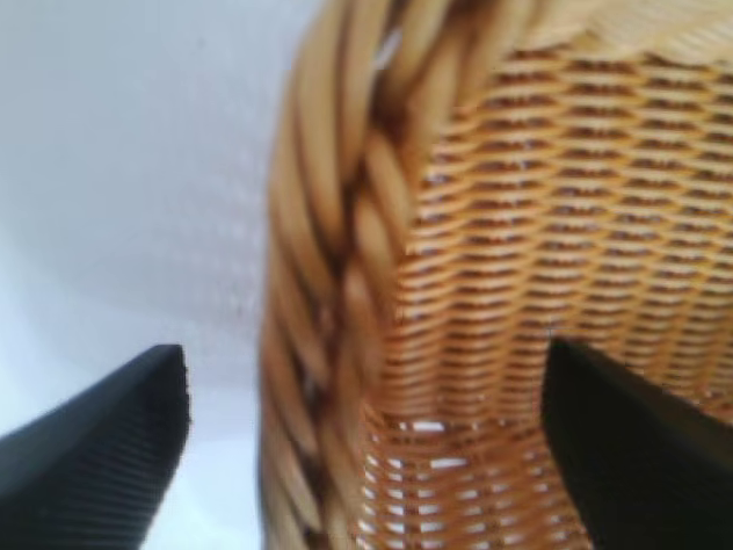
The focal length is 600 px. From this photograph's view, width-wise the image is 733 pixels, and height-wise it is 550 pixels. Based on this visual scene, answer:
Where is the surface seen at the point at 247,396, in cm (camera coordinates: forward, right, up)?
(18.2, -3.6, -3.6)

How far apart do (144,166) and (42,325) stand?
0.050m

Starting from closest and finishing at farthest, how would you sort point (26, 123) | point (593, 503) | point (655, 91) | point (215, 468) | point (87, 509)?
1. point (87, 509)
2. point (593, 503)
3. point (26, 123)
4. point (655, 91)
5. point (215, 468)

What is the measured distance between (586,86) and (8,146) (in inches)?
5.39

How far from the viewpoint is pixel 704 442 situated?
7.9 centimetres

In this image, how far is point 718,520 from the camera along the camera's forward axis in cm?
6.9

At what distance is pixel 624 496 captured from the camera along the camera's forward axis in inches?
3.68

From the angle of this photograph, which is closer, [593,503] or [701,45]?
[593,503]

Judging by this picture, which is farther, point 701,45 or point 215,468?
point 215,468

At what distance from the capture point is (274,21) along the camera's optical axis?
133mm

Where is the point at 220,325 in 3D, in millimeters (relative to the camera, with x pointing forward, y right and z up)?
(168, -41, -14)

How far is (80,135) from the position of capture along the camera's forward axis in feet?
0.442

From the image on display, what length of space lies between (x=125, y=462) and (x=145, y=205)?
0.227 ft

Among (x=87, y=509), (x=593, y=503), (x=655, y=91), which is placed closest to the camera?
(x=87, y=509)

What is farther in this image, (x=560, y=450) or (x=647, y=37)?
(x=647, y=37)

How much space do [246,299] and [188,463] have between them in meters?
0.060

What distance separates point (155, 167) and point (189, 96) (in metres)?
0.019

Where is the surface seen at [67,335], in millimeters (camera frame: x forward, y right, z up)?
(158, -77, -16)

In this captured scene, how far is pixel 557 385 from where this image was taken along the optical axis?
118mm

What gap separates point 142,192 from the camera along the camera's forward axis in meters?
0.144

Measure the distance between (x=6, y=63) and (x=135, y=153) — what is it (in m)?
0.030

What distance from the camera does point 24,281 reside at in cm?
14.8

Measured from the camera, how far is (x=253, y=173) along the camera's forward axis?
0.149 metres
